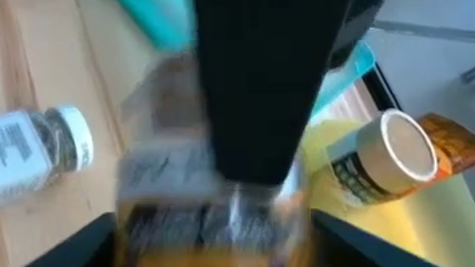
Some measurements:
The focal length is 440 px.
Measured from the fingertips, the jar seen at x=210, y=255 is 3 cm away.
